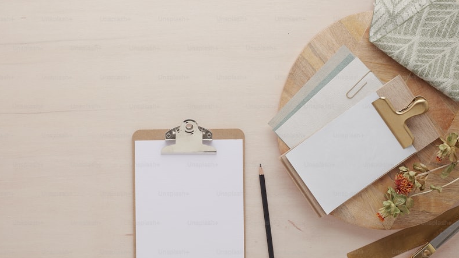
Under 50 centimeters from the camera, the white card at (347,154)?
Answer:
No
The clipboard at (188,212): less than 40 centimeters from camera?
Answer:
No
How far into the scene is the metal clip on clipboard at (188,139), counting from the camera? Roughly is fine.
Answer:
Roughly 71 centimeters
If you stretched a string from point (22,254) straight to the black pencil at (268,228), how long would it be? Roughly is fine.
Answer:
Roughly 35 centimeters
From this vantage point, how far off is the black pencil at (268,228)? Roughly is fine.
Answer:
Roughly 72 centimeters
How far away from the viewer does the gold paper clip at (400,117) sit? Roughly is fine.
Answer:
Roughly 67 centimeters
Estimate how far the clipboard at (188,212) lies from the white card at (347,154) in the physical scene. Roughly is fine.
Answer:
Roughly 23 centimeters
